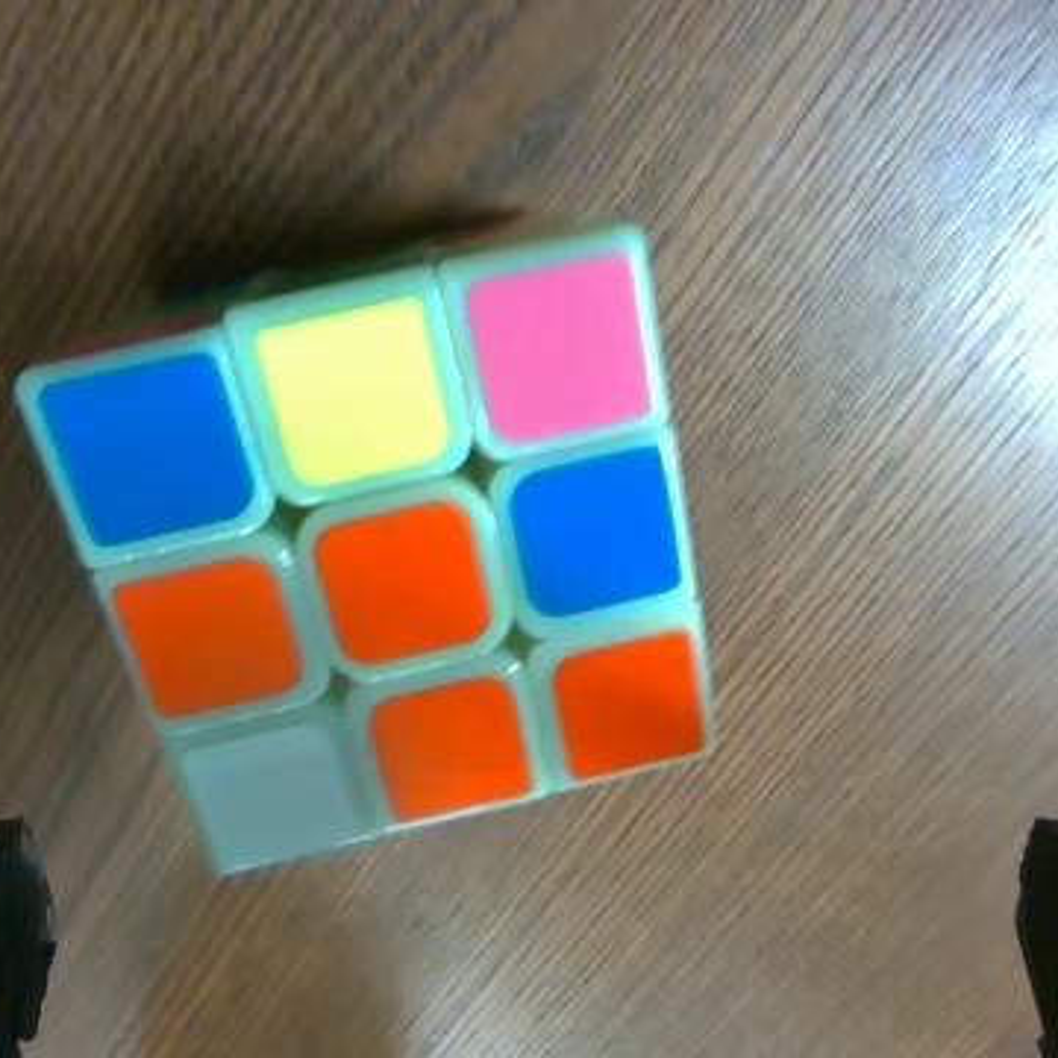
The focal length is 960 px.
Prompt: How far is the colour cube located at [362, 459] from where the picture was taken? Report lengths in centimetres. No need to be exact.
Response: 9 centimetres.

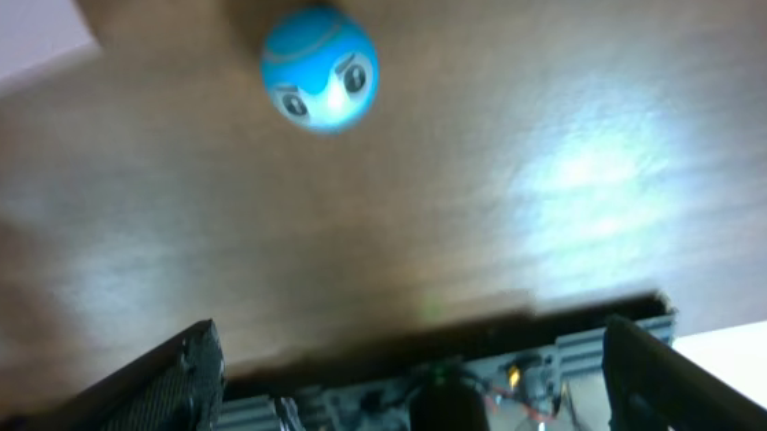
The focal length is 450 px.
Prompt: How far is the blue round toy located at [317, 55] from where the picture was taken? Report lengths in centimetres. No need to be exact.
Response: 20 centimetres.

